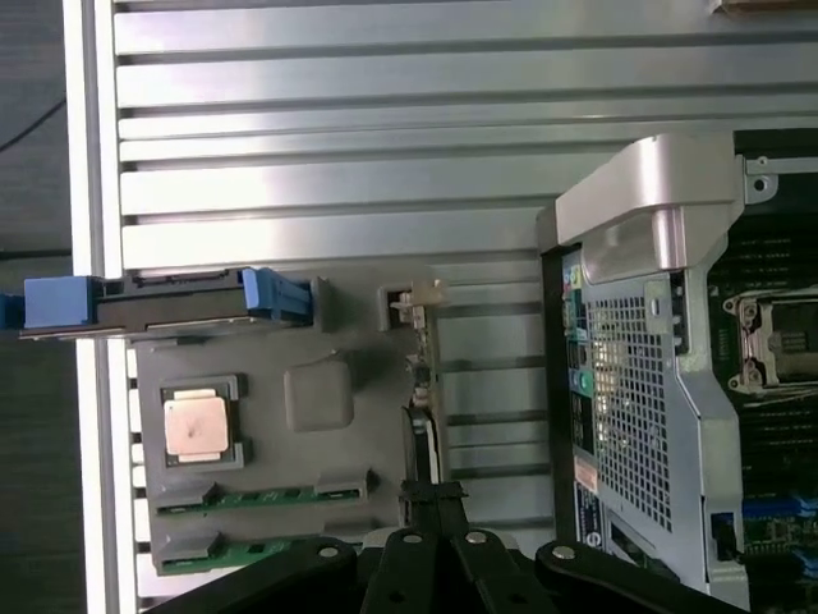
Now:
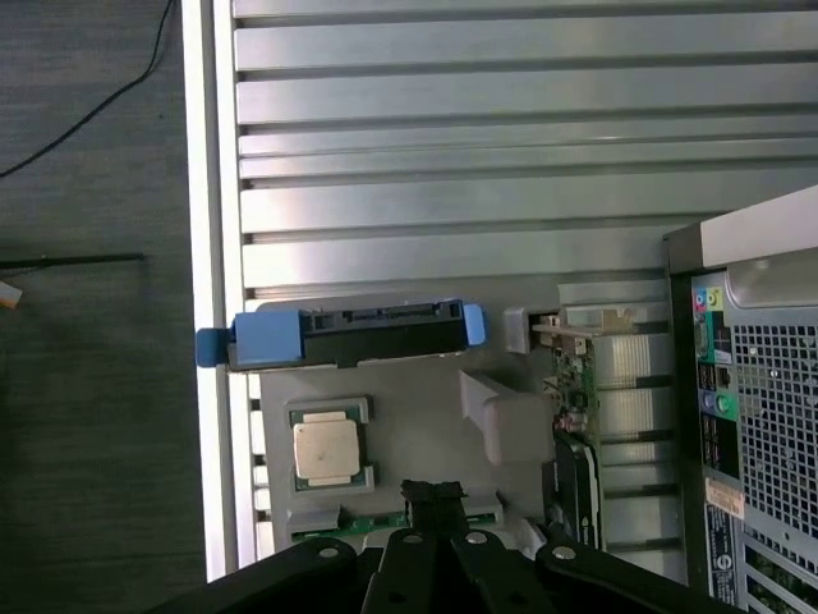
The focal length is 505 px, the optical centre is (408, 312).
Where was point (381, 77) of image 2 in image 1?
[260, 61]
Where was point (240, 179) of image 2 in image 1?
[121, 162]
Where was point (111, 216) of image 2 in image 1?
hidden
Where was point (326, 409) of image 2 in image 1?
[196, 387]
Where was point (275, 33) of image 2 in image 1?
[156, 18]
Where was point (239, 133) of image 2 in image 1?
[120, 116]
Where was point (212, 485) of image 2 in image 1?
[91, 462]
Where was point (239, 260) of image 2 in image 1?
[119, 241]
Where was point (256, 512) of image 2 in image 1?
[134, 489]
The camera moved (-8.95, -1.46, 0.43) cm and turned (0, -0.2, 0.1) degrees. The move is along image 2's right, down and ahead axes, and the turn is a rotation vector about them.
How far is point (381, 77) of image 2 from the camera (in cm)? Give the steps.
Match in image 1: (260, 61)
Lens distortion: small
Without the rotation = (260, 61) rotated by (0, 0.2, -0.1) degrees = (261, 62)
Shift in x = 261 − 381 = -120 px
Pixels from centre = 261 − 408 = -147 px
Depth = (focal length × move right − pixels from centre × move ahead) / shift = (505 × (-8.95) − (-147) × 0.43) / (-120) = (-4519.75 − (-63.21)) / (-120) = -4456.54 / (-120) = 37.1 cm
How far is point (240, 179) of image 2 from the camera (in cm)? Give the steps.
Match in image 1: (121, 162)
Lens distortion: small
Without the rotation = (121, 162) rotated by (0, 0.2, -0.1) degrees = (123, 163)
Shift in x = 123 − 240 = -117 px
Pixels from centre = 123 − 408 = -285 px
Depth = (focal length × move right − pixels from centre × move ahead) / shift = (505 × (-8.95) − (-285) × 0.43) / (-117) = (-4519.75 − (-122.55)) / (-117) = -4397.2 / (-117) = 37.6 cm
